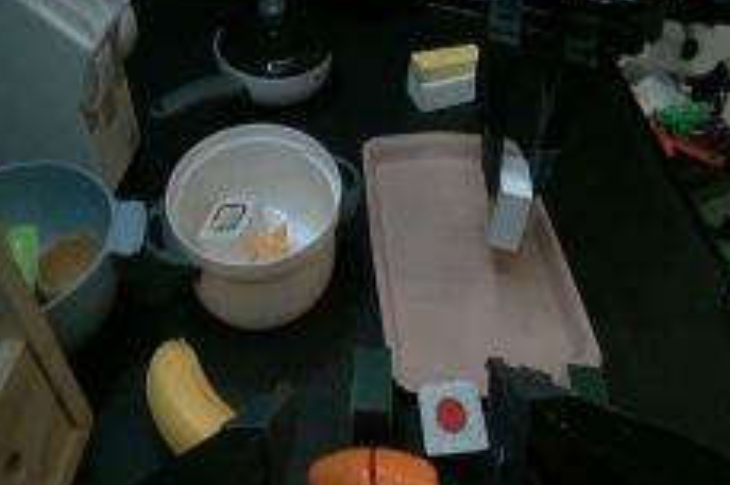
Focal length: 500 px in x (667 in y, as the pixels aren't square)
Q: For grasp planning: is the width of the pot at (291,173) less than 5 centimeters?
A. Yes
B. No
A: B.
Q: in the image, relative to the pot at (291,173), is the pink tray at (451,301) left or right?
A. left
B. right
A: B.
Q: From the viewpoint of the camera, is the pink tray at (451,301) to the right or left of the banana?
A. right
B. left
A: A.
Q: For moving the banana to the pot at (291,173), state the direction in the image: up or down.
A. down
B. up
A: B.
